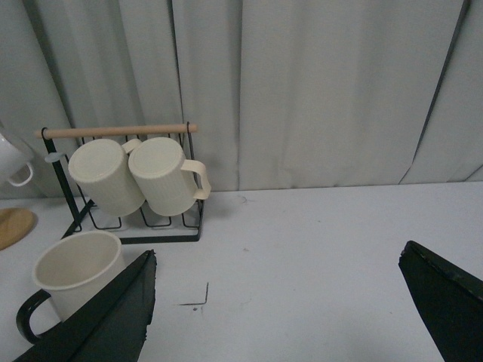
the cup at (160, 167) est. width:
82 millimetres
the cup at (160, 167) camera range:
392 millimetres
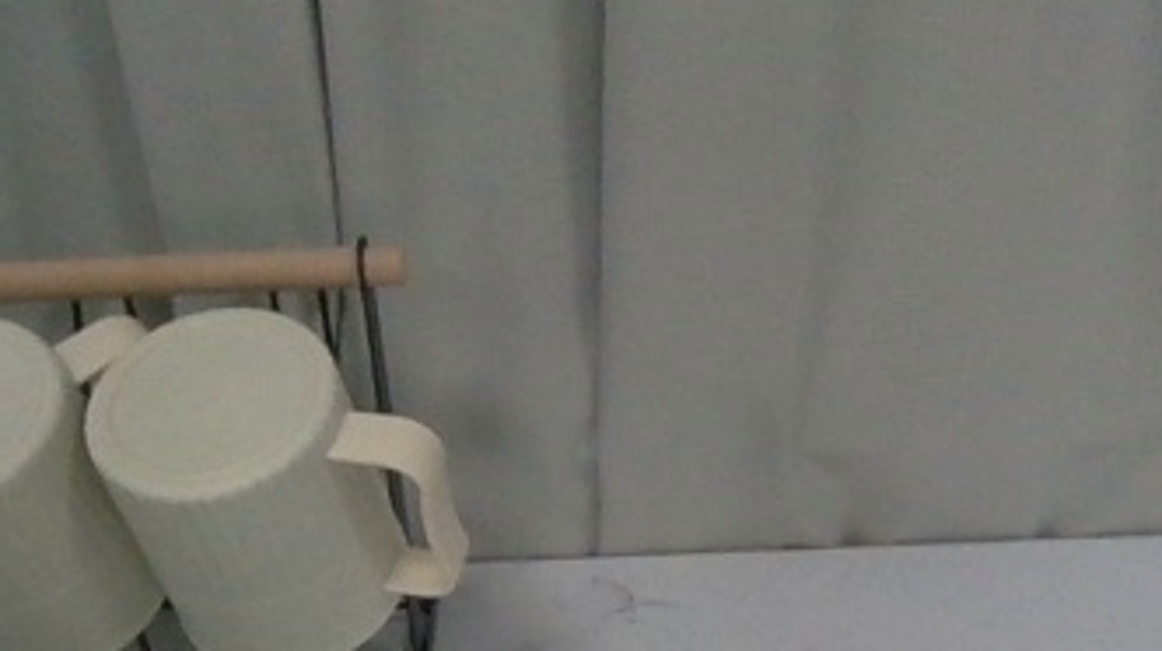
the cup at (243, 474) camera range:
389 millimetres
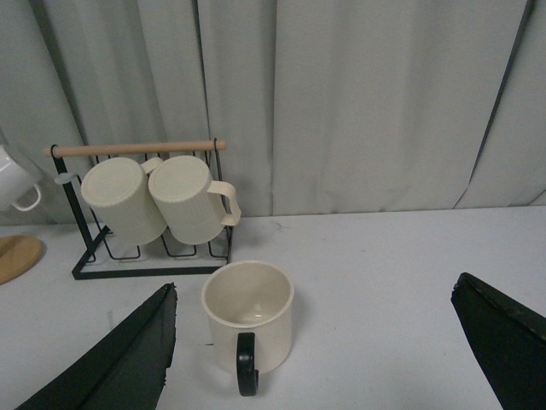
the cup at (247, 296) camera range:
406 millimetres
